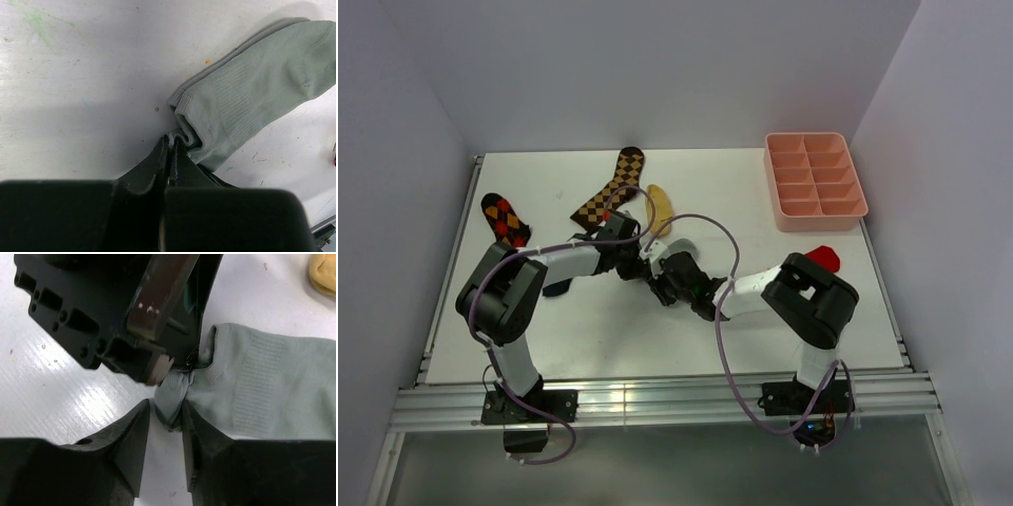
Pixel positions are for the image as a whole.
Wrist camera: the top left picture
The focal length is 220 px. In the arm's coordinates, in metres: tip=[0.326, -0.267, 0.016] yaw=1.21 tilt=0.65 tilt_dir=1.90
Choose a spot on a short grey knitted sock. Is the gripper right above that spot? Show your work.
Short grey knitted sock: pixel (262, 87)
Spot straight below the gripper: (168, 138)
Error right in the picture ≈ 0.075 m
Error up in the picture ≈ 0.028 m
Picture right, in the arm's axes = (cos(yaw), sin(yaw)) = (cos(1.21), sin(1.21)) = (0.353, 0.936)
Picture up, in the arm's axes = (-sin(yaw), cos(yaw)) = (-0.936, 0.353)
Move = error right × picture right + error up × picture up = 0.075 × (0.353, 0.936) + 0.028 × (-0.936, 0.353) = (0.000, 0.080) m
New position = tip + move = (0.326, -0.267) + (0.000, 0.080) = (0.326, -0.187) m
Distance to move = √(0.000² + 0.080²) = 0.080 m
Lined up (within 0.02 m)? 0.080 ≥ 0.02, so no
